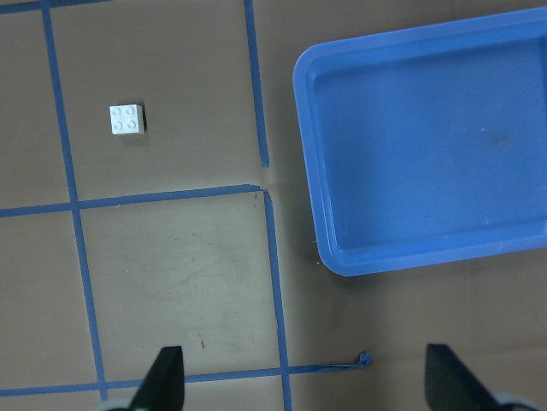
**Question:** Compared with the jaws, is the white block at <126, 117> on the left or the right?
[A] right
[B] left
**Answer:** [B] left

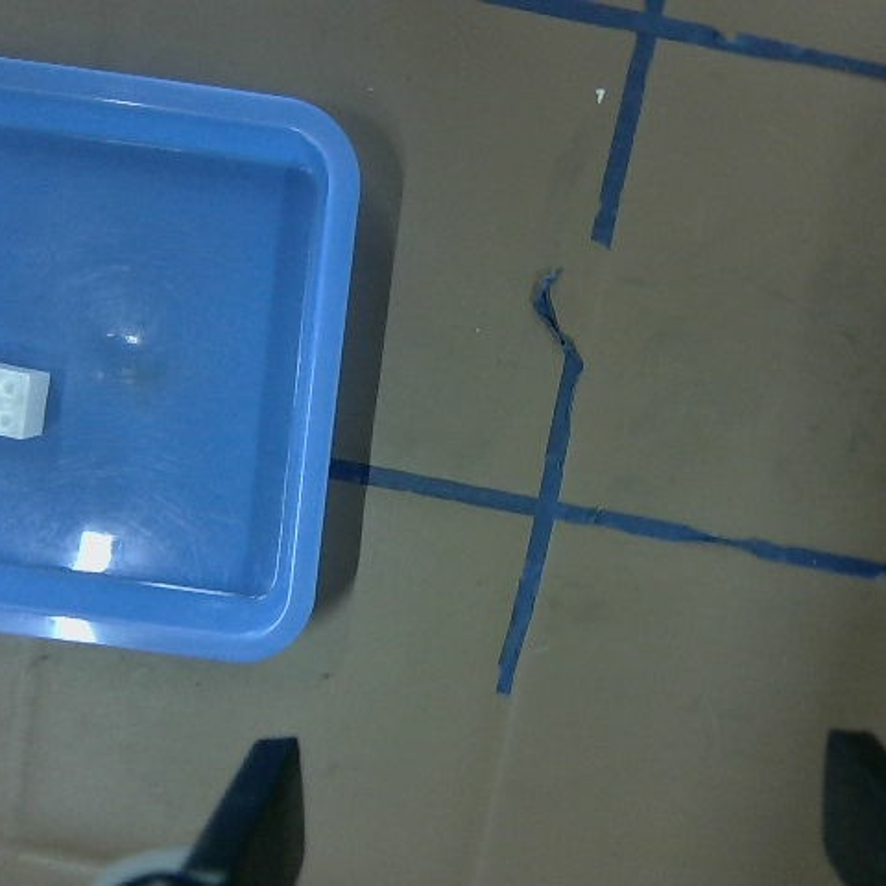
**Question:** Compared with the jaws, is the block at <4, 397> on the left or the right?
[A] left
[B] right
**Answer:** [A] left

